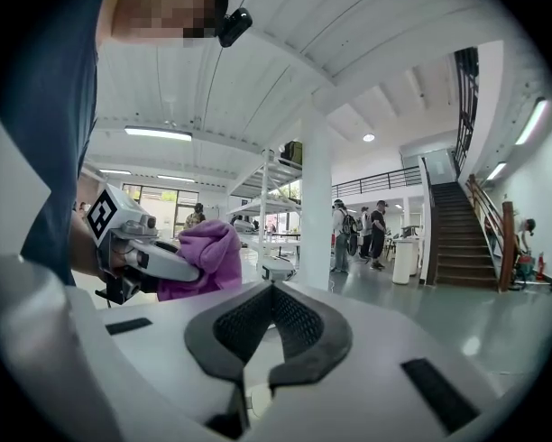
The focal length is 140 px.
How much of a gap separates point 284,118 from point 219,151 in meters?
1.818

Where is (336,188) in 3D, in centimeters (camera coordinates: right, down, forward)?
(354.6, -185.5, 742.8)

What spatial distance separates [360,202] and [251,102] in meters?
6.513

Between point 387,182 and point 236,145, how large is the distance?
6383 mm

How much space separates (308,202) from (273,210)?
77.3cm

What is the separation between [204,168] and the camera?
3795 mm

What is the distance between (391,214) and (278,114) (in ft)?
23.363

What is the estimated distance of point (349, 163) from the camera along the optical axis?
6.607 metres

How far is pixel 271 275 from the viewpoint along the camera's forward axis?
52.07 inches

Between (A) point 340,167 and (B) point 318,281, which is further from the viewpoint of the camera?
(A) point 340,167

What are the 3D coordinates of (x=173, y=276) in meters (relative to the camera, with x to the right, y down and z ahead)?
(-0.123, 0.068, 0.136)

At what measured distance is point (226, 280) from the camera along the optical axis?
0.565 ft

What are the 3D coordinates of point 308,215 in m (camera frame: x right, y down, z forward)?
(0.329, -0.058, 1.339)

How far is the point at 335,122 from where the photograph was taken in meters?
4.818

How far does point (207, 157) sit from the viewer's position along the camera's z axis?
10.310 feet

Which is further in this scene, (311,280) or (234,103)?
(234,103)

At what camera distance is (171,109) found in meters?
1.265

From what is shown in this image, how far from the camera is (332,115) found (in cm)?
446.9

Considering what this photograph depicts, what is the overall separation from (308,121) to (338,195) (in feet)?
22.099

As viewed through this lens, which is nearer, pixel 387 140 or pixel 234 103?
pixel 234 103

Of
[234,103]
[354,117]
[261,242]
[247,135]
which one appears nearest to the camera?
[261,242]

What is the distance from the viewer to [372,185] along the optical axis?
567.7 centimetres

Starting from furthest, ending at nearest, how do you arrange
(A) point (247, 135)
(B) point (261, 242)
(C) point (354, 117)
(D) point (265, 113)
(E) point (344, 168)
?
(E) point (344, 168)
(C) point (354, 117)
(A) point (247, 135)
(D) point (265, 113)
(B) point (261, 242)
